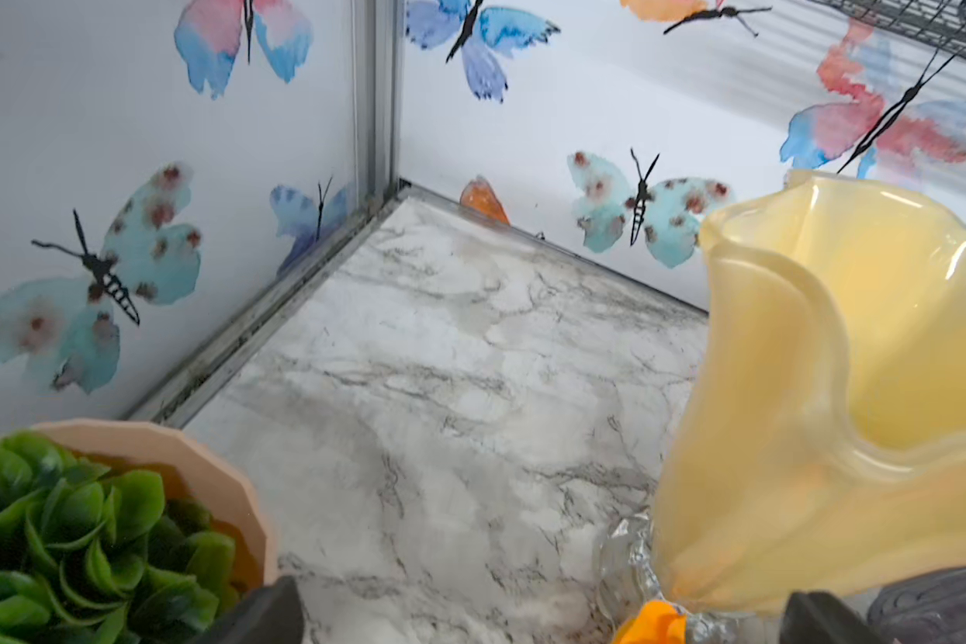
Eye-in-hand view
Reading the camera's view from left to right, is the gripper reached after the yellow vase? No
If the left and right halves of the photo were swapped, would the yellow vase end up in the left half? Yes
